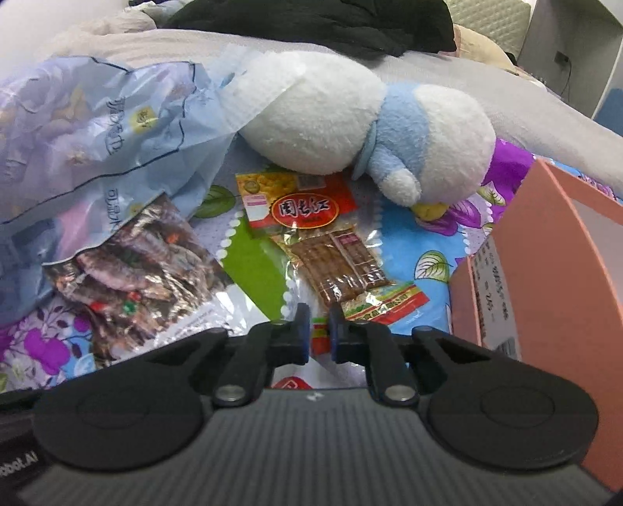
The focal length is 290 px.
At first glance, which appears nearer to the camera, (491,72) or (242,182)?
(242,182)

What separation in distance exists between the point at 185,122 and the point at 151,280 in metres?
0.115

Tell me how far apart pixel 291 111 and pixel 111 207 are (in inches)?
6.18

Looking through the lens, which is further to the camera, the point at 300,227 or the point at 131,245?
the point at 300,227

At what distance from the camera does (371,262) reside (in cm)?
19.9

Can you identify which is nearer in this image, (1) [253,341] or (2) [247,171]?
(1) [253,341]

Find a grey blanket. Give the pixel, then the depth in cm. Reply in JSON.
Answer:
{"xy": [545, 117], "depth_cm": 38.0}

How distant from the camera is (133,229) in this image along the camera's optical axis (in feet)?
0.574

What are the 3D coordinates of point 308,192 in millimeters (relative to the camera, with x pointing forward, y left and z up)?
(238, 6, 40)

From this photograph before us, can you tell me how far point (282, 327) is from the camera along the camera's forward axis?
0.094 metres

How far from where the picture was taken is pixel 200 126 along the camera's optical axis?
0.179 meters

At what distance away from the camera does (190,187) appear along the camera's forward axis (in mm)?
193

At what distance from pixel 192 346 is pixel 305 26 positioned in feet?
1.700

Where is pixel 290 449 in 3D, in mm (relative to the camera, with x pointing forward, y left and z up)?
(42, 5, -37)

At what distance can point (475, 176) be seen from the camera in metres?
0.195

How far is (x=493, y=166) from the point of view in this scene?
0.278 m

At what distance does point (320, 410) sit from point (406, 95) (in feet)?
0.704

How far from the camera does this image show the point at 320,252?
19.8 cm
